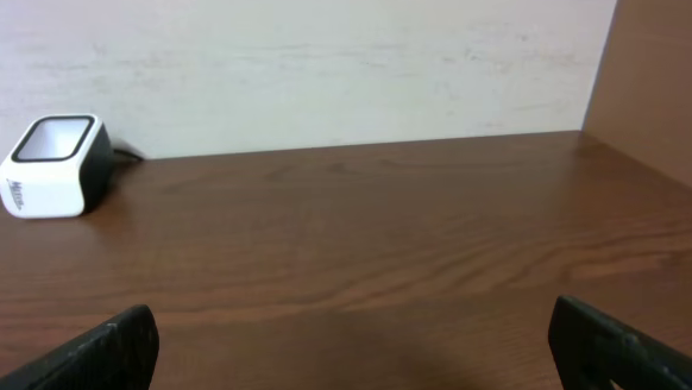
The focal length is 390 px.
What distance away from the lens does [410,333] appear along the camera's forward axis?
29.4 cm

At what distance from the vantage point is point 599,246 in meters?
0.384

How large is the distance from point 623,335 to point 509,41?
1.909ft

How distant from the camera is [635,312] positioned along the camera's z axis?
0.310 m

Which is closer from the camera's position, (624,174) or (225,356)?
(225,356)

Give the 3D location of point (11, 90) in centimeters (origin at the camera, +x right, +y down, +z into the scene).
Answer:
(-43.3, -13.5, 49.6)

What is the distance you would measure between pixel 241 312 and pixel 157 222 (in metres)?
0.179

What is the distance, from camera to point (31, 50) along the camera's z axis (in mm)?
477

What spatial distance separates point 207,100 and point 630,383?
1.817 feet

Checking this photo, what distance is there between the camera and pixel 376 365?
27.0cm

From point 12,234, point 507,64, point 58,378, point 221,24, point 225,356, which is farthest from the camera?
point 507,64

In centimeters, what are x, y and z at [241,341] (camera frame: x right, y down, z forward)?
(-7.8, 11.0, 28.8)

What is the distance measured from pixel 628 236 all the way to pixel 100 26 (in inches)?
25.82

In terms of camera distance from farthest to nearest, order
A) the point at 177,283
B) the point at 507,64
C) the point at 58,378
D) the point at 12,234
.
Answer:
the point at 507,64 > the point at 12,234 > the point at 177,283 > the point at 58,378

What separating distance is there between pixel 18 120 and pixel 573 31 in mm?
793

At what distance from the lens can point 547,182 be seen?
501 millimetres

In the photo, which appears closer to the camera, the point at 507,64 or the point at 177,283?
the point at 177,283

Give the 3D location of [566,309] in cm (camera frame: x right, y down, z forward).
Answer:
(5.1, 2.6, 8.8)

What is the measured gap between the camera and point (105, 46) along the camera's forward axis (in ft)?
1.598

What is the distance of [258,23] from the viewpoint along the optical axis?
1.640ft

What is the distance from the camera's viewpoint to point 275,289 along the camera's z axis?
33.5 cm

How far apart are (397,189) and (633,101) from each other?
375mm

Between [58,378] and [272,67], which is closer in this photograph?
[58,378]
